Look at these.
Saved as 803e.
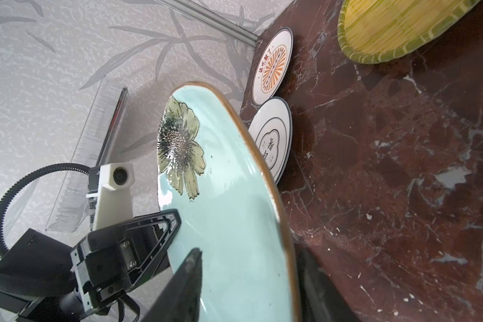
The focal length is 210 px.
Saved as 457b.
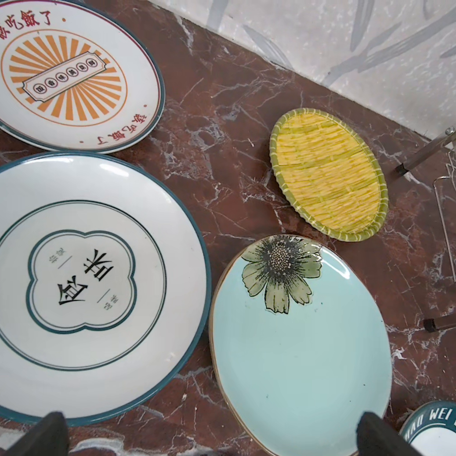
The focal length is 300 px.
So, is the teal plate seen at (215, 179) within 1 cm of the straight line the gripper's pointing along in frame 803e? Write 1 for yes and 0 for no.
0

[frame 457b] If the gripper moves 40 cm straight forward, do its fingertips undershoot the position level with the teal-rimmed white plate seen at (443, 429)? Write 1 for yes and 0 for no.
0

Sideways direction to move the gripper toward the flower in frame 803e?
left

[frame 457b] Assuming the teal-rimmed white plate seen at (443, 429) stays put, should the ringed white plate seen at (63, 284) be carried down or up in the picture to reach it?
down

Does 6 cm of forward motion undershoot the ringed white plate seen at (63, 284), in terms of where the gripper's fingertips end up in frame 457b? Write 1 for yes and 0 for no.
1

